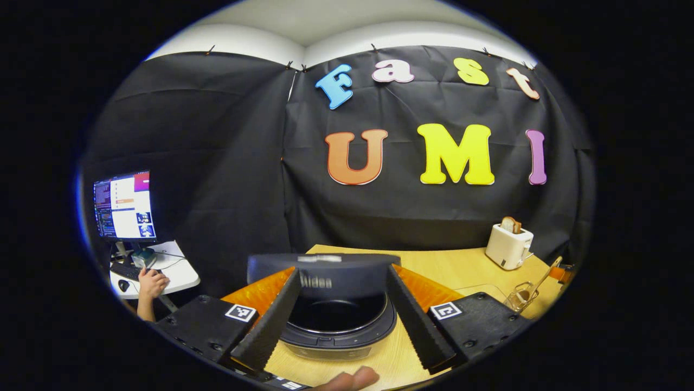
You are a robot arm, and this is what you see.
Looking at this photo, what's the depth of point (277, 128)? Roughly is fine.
830 mm
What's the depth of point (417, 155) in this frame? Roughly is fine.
628 mm
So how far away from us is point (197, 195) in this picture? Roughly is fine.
607 mm
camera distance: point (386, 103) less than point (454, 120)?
no
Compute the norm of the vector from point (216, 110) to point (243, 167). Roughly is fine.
403 mm
